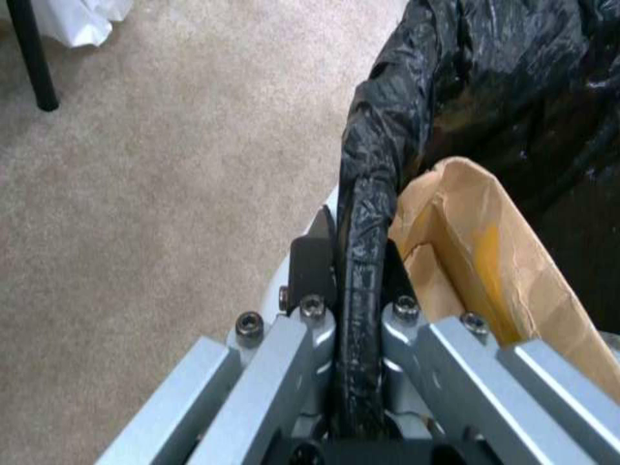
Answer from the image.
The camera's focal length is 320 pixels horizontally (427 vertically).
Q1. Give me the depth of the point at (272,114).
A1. 25.4 inches.

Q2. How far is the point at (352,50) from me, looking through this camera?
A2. 33.7 inches.

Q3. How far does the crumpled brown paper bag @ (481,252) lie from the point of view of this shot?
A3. 6.2 inches.

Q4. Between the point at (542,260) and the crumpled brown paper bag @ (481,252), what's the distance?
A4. 1.0 inches.

